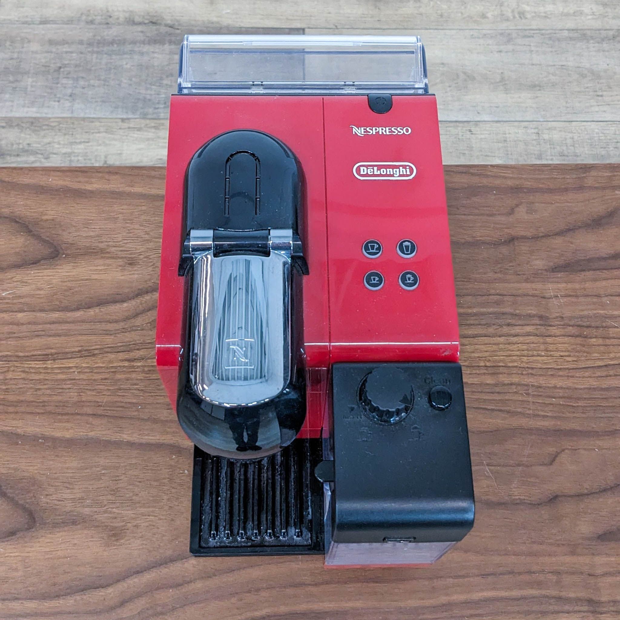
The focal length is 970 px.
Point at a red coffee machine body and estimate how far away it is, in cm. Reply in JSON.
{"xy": [334, 320], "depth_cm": 56.2}
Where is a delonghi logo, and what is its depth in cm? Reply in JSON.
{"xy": [384, 170], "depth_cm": 59.7}
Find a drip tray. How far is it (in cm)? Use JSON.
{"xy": [258, 503], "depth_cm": 62.4}
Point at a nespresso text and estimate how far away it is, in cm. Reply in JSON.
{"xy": [380, 131], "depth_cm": 60.8}
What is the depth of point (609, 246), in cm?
69.8
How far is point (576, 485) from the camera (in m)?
0.640
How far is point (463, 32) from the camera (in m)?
0.828
